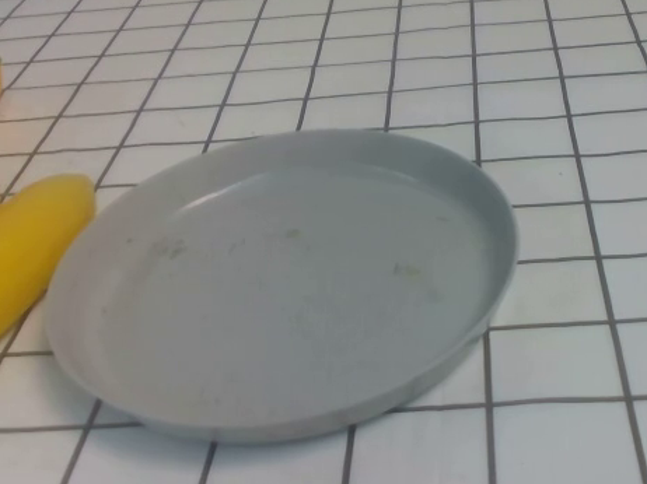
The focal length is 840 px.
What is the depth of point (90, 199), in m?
0.377
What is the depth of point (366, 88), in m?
0.461
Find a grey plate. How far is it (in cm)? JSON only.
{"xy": [286, 287], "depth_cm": 33.5}
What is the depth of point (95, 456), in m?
0.282
